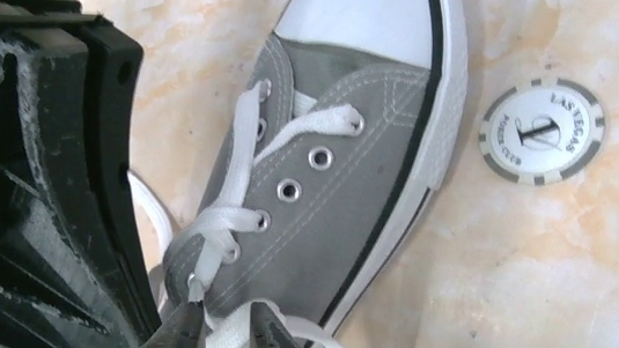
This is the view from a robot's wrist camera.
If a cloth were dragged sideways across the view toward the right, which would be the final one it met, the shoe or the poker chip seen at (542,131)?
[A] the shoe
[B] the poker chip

B

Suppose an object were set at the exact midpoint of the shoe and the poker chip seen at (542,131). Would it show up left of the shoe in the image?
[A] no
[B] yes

A

